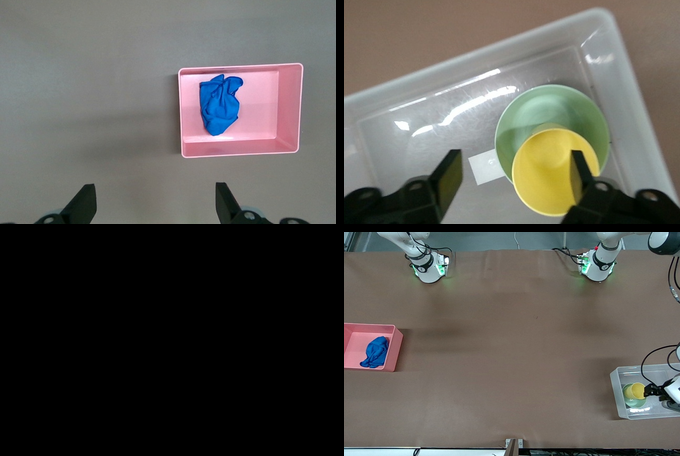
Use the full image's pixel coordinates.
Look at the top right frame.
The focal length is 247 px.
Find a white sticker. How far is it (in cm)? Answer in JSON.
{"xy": [485, 169], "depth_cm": 29.9}
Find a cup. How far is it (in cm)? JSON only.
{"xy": [548, 179], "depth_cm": 25.2}
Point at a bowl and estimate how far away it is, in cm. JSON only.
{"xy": [548, 109], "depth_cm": 29.9}
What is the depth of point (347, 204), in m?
0.10
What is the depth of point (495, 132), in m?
0.28
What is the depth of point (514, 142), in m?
0.30
